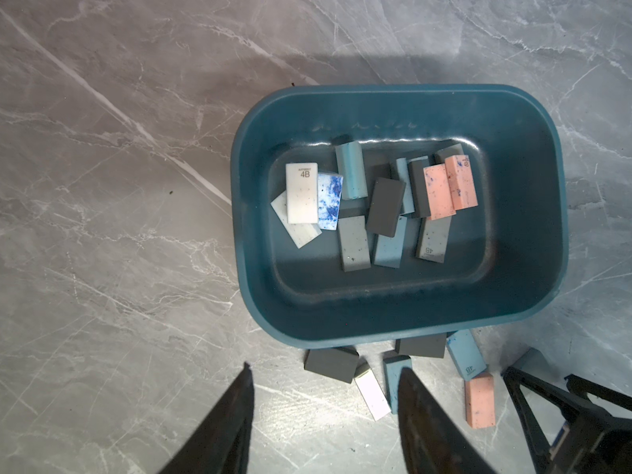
In this picture, how far from the camera is the point at (484, 259) in m? Reply in plain English.
The z-distance from the camera to the point at (484, 259) is 0.251 m.
How far does the point at (160, 437) lie from the point of view of this shot in m? Reply in plain English.
The point at (160, 437) lies at roughly 0.233 m from the camera.
Along the viewing direction, how far away is the point at (333, 26) in m? Reply in plain English.
The point at (333, 26) lies at roughly 0.244 m from the camera.
What's the depth of the point at (395, 432) in this frame in m? Reply in plain English.
The camera sees the point at (395, 432) at a depth of 0.250 m.
Let me know the depth of the point at (18, 281). Report lengths in m. Reply in plain English.
The z-distance from the camera to the point at (18, 281) is 0.224 m.
Tell me the distance from the viewpoint to the point at (27, 204). Report lengths in m. Reply in plain English.
The point at (27, 204) has a depth from the camera of 0.225 m.
is the camera less than 0.12 m away from the point at (204, 194)
Yes or no?
no
